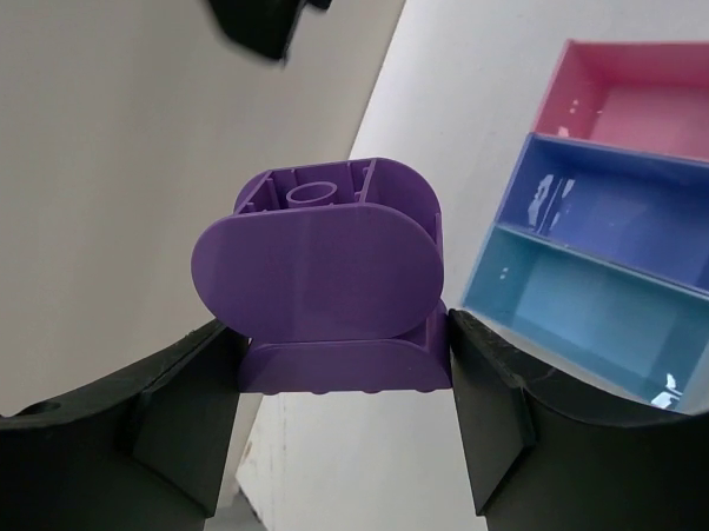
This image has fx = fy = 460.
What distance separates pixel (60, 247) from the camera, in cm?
46.5 centimetres
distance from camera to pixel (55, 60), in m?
0.409 metres
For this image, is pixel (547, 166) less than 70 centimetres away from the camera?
Yes
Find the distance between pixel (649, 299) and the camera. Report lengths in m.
0.341 metres
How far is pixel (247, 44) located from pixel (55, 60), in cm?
42.7 centimetres
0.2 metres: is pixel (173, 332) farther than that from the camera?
Yes
